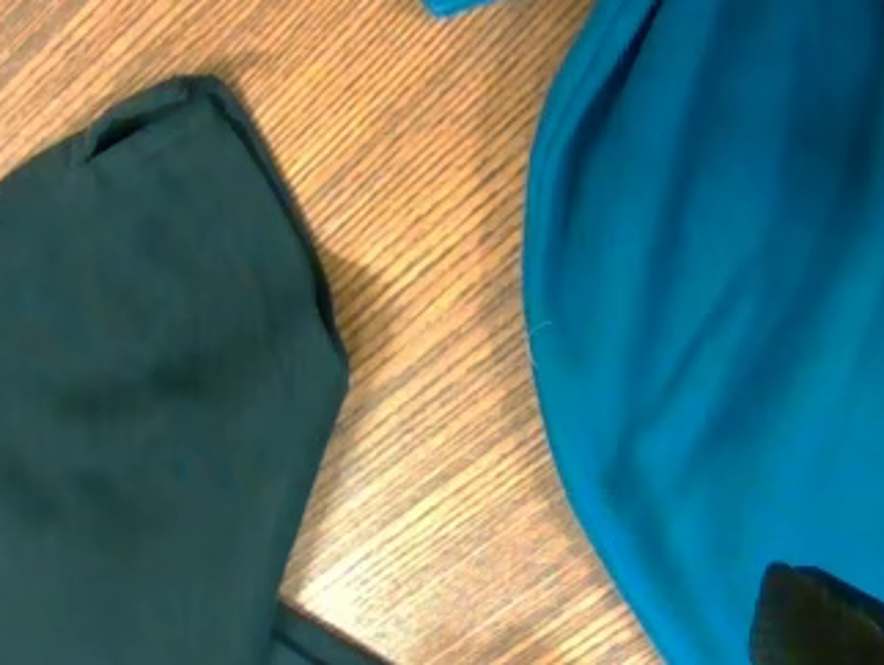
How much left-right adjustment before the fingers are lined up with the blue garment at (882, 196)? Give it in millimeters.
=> right 126 mm
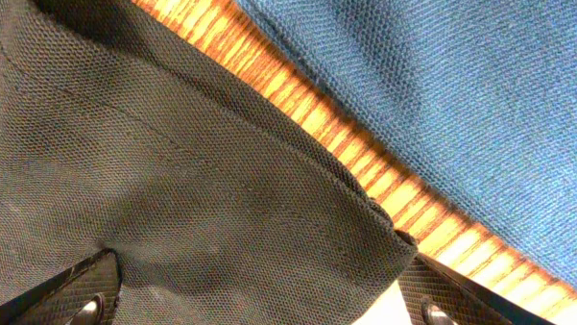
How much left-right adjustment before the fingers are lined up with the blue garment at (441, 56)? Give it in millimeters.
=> right 42 mm
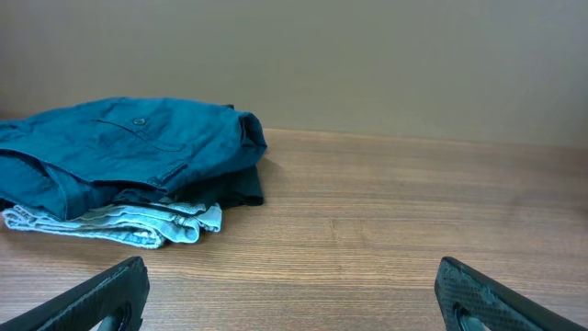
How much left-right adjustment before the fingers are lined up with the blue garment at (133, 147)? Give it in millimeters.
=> left 175 mm
